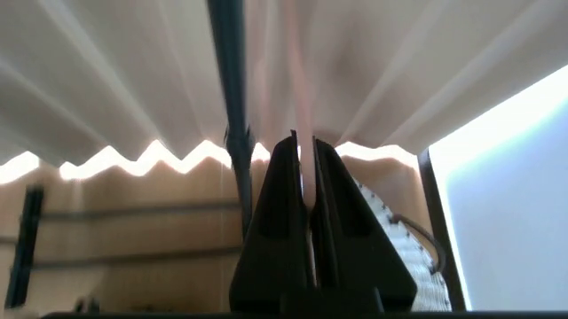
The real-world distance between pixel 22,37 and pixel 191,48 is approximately 10.8 inches.
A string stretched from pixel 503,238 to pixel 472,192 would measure 6.0 inches.
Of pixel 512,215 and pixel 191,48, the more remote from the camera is pixel 512,215.
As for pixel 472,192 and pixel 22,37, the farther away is pixel 472,192.
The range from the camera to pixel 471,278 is 36.1 inches.
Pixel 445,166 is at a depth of 39.1 inches.
